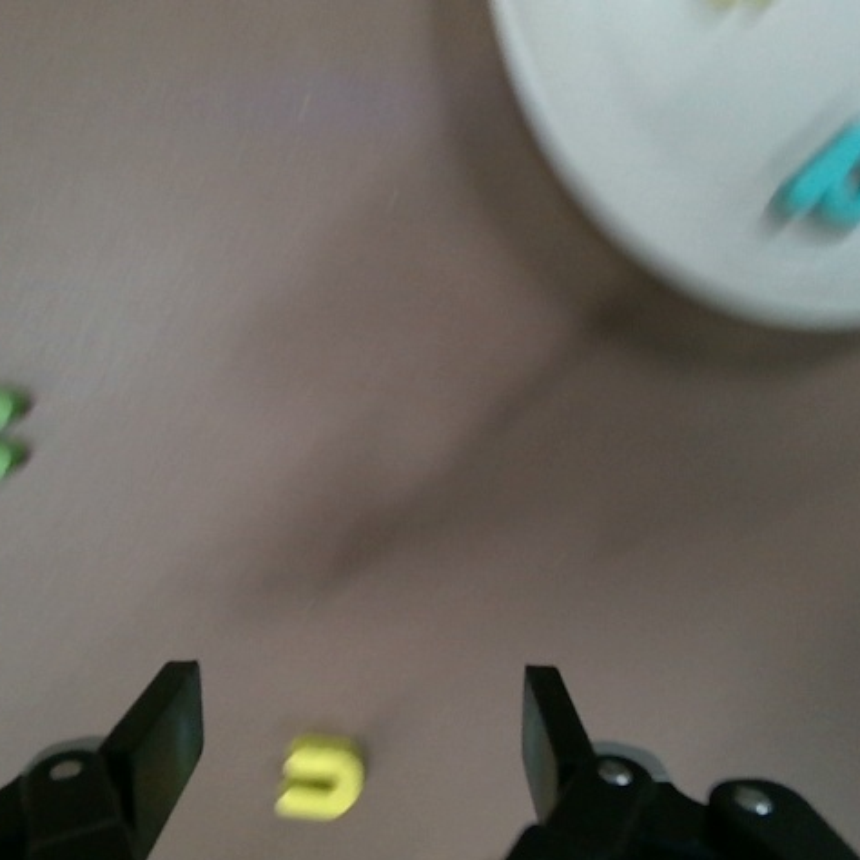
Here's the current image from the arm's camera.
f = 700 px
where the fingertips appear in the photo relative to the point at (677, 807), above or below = above
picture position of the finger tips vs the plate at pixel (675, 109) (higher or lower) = lower
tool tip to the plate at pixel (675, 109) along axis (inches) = 1.7
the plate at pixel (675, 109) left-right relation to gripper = right
